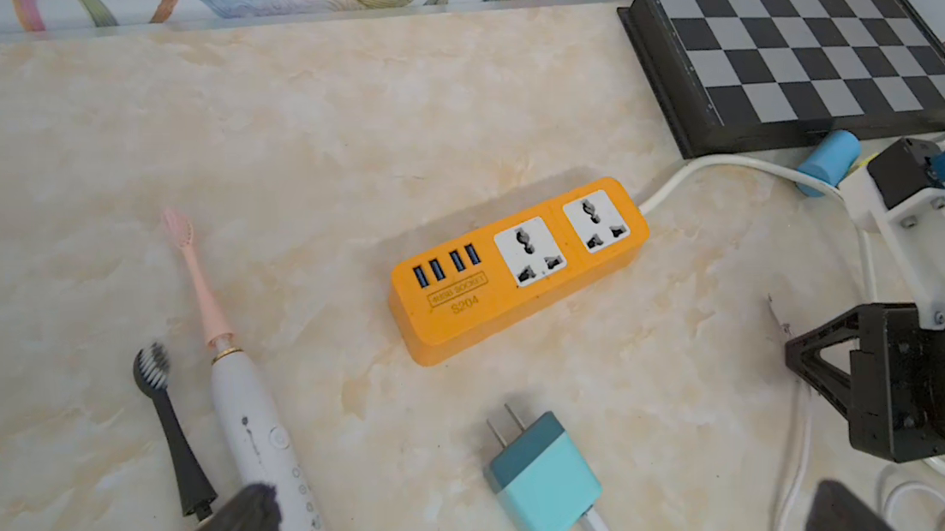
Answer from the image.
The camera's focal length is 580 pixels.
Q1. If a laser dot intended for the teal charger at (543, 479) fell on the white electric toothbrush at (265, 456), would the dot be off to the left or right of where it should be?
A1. Left.

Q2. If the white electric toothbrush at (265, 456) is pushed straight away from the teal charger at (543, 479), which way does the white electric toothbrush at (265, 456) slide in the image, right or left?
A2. Left.

